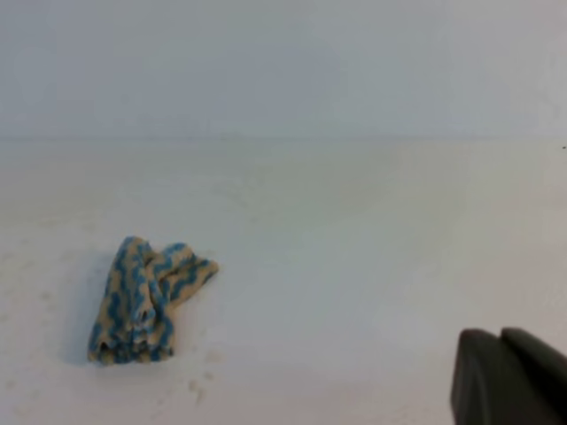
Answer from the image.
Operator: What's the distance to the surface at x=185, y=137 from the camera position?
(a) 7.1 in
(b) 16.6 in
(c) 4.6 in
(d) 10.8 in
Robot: b
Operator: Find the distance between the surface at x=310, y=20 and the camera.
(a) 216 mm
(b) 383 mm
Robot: b
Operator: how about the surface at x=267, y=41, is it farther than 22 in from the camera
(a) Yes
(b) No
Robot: b
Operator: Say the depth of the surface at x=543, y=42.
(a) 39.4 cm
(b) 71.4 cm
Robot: a
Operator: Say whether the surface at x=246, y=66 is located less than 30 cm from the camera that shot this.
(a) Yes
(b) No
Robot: b
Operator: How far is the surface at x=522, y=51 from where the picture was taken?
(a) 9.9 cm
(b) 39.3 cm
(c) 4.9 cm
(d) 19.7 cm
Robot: b
